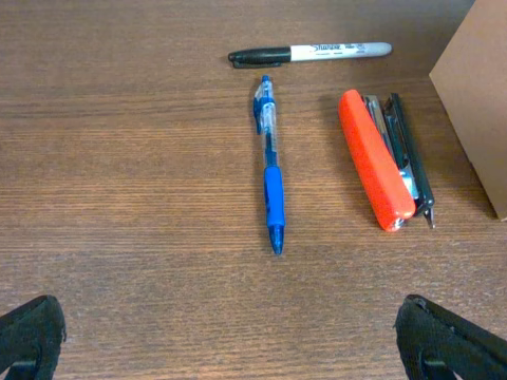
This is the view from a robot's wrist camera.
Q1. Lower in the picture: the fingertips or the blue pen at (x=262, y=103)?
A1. the fingertips

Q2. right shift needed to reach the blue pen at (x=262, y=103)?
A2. yes

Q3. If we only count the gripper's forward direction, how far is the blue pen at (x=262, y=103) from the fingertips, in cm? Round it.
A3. 18 centimetres

